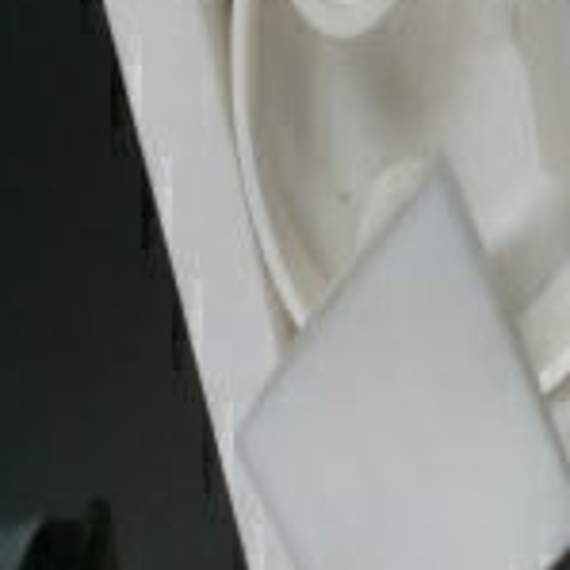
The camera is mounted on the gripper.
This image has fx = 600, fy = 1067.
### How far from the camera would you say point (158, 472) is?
Roughly 7.9 in

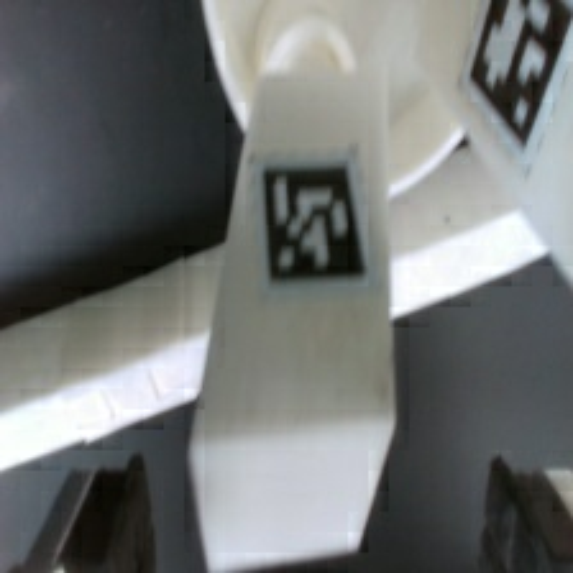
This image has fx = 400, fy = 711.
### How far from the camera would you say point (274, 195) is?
Roughly 3.6 in

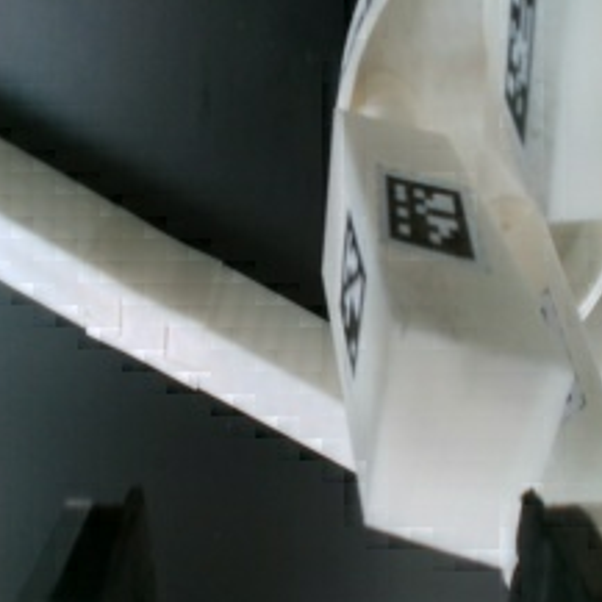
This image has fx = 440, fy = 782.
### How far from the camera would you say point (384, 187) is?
Roughly 4.5 in

